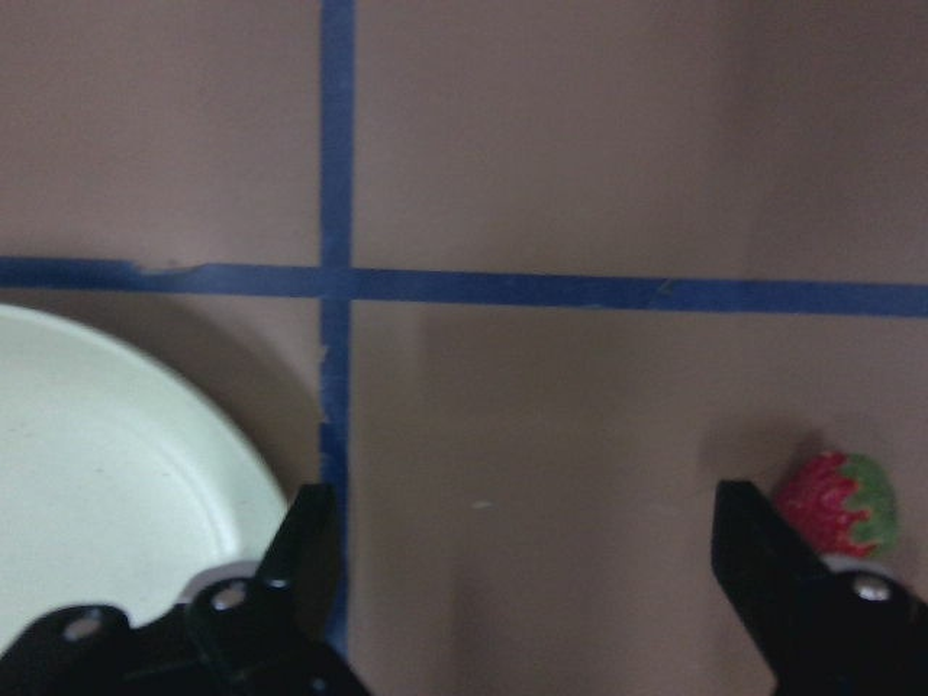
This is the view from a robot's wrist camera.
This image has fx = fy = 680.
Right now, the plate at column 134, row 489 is 0.139 m from the gripper tips.
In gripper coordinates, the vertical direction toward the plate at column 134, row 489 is down.
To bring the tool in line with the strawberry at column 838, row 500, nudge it right.
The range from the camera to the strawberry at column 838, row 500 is 0.192 m.
